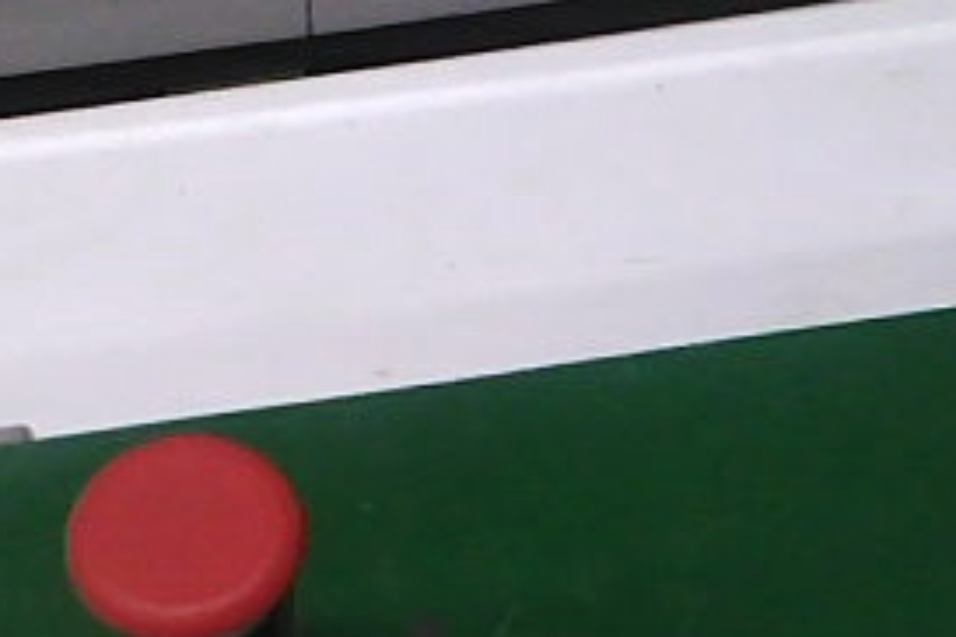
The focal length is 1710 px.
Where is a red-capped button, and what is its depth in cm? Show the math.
Position in the image: (187, 530)
Edges: (86, 490), (284, 589)
Apparent span = √((284 - 86)² + (589 - 490)²) = 221 px
Physical span ≈ 3.8 cm
Depth = focal length × physical span / apparent span = 1710 × 3.8 / 221 = 29.4 cm
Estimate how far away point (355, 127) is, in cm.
51.9
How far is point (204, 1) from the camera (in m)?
0.510
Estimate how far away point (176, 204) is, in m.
0.502
